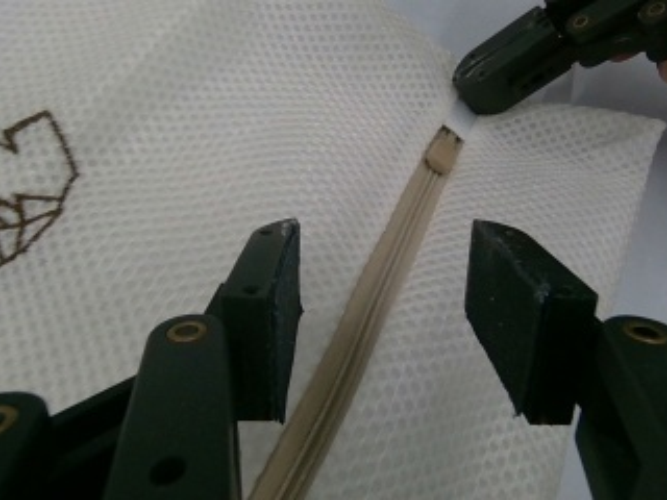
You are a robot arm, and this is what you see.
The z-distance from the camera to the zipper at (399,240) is 15.8 cm.
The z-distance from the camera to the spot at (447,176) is 17.6 cm.
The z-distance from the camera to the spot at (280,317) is 8.3 cm.
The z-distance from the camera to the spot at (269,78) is 17.2 cm.
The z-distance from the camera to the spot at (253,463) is 10.5 cm.
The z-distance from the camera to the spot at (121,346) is 10.8 cm.
